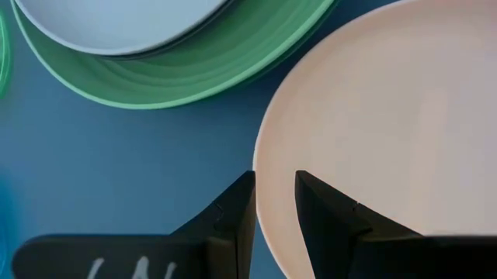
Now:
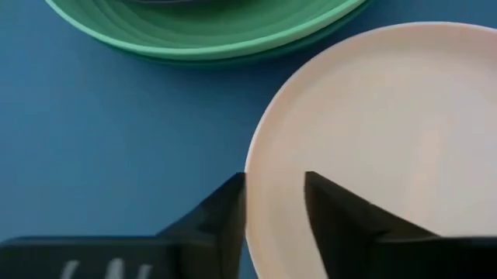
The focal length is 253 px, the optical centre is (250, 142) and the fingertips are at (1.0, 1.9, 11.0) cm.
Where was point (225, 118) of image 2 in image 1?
[229, 137]
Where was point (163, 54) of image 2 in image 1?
[166, 106]
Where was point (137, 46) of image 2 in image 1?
[142, 105]
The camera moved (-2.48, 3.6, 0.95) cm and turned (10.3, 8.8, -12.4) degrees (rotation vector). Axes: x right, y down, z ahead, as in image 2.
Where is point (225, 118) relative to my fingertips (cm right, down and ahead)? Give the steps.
In image 1: (229, 137)
Lens distortion: small
Corrected for the turn = (229, 137) rotated by (-10.3, -8.8, 12.4) degrees = (185, 174)
Shift in y = 174 - 118 = 56 px
Pixels from centre = 174 - 142 = 32 px
Depth = (focal length * move down - pixels from centre * move ahead) / shift = (253 * 3.6 - 32 * 0.95) / 56 = (910.8 - 30.4) / 56 = 880.4 / 56 = 15.7 cm
Right of the camera = (x - centre x) * depth / focal length = (225 - 250) * 15.7 / 253 = -1.6 cm
Down from the camera = (y - centre y) * depth / focal length = (118 - 142) * 15.7 / 253 = -1.5 cm
From the fingertips = (right, down, depth) - fingertips = (-1.6, -1.5, 15.7) - (1.0, 1.9, 11.0) = (-2.6, -3.4, 4.7) cm
Between the fingers? no
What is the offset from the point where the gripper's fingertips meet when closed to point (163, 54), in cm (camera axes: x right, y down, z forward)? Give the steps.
In image 1: (166, 106)
Lens distortion: small
Corrected for the turn = (166, 106) rotated by (-10.3, -8.8, 12.4) degrees = (128, 128)
Shift in y = 128 - 54 = 74 px
Pixels from centre = 128 - 142 = -14 px
Depth = (focal length * move down - pixels from centre * move ahead) / shift = (253 * 3.6 - (-14) * 0.95) / 74 = (910.8 - (-13.3)) / 74 = 924.1 / 74 = 12.5 cm
Right of the camera = (x - centre x) * depth / focal length = (163 - 250) * 12.5 / 253 = -4.3 cm
Down from the camera = (y - centre y) * depth / focal length = (54 - 142) * 12.5 / 253 = -4.3 cm
From the fingertips = (right, down, depth) - fingertips = (-4.3, -4.3, 12.5) - (1.0, 1.9, 11.0) = (-5.3, -6.2, 1.5) cm
Between the fingers? no
